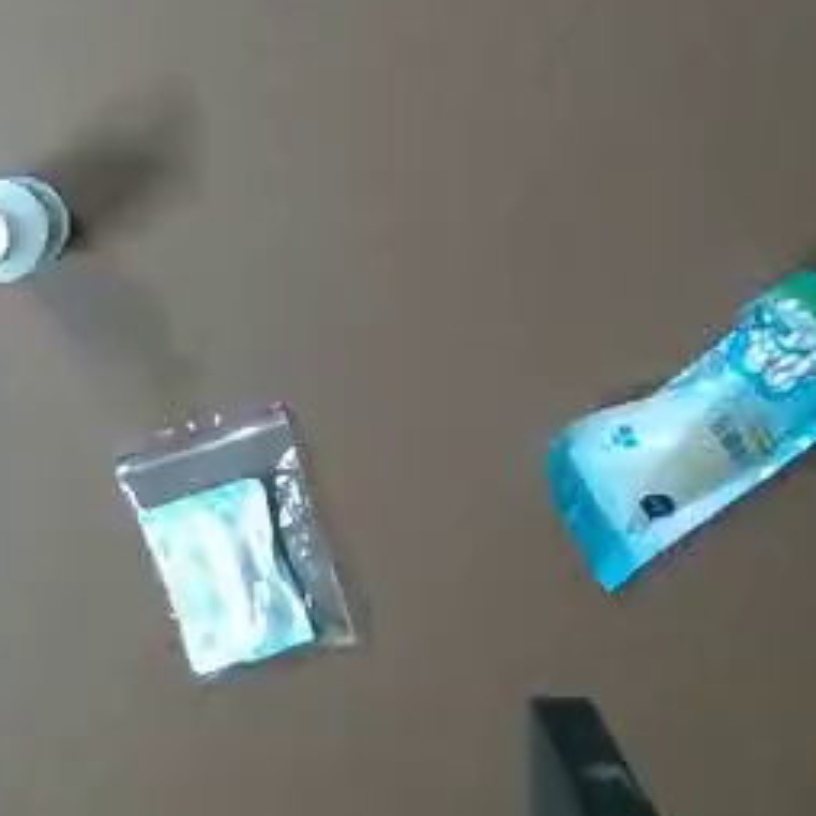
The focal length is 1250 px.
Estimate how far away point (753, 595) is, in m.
0.61
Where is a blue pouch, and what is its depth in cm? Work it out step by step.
Position in the image: (724, 422)
Edges: (682, 367), (760, 485)
Span in pixels = √((760 − 682)² + (485 − 367)²) = 141 px
Physical span ≈ 7.0 cm
Depth = focal length × physical span ÷ span in pixels = 1250 × 7.0 ÷ 141 = 62.1 cm
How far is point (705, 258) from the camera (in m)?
0.60
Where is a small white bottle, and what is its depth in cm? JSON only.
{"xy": [1, 229], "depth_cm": 52.3}
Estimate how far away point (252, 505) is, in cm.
61.8
